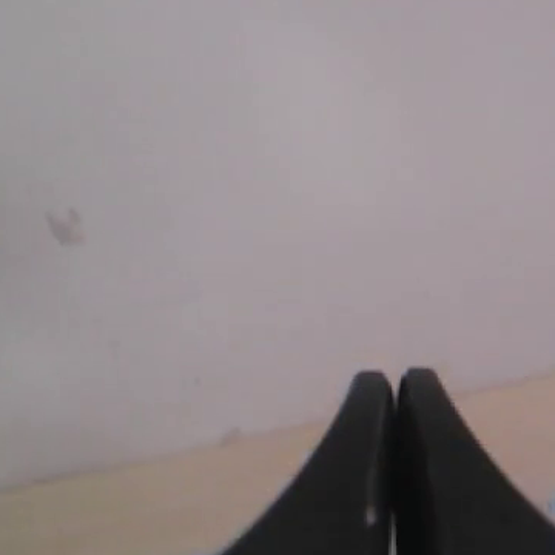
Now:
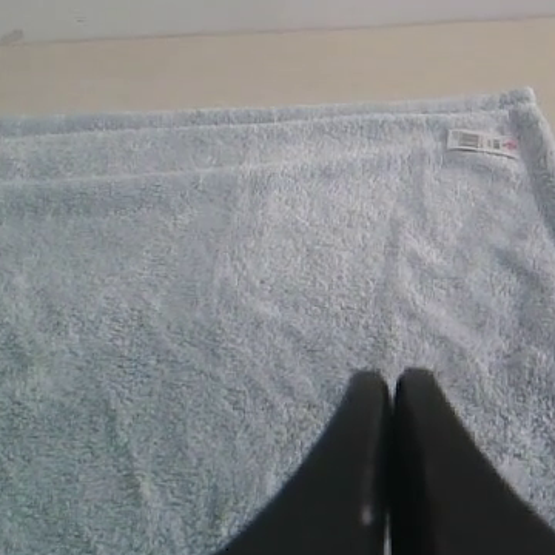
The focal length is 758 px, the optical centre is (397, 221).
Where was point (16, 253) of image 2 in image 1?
out of view
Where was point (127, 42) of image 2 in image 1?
hidden
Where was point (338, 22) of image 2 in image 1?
[518, 384]
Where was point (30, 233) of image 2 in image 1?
out of view
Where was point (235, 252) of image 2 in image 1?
out of view
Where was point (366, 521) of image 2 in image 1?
on the gripper
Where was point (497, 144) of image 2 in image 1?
out of view
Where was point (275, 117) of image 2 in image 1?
hidden
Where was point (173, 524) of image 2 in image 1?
out of view
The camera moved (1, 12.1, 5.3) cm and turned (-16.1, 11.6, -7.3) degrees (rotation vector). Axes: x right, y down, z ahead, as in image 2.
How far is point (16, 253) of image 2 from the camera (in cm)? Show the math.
Same point in image 1: out of view, so can't triangulate
Depth by eye ≈ 40.6 cm
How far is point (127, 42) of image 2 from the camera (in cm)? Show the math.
Same point in image 1: hidden, so can't triangulate
Depth by eye ≈ 62.5 cm
